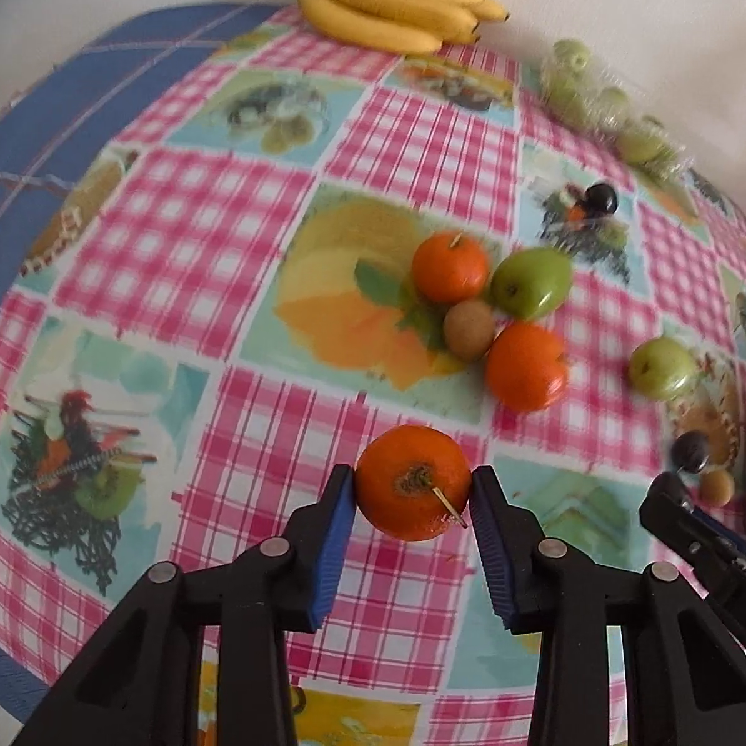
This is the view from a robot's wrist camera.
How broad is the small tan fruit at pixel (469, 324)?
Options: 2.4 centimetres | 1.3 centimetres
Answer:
2.4 centimetres
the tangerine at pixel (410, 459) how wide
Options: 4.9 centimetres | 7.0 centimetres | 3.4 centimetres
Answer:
3.4 centimetres
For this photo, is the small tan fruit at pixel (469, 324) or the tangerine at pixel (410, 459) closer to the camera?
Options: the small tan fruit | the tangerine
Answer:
the tangerine
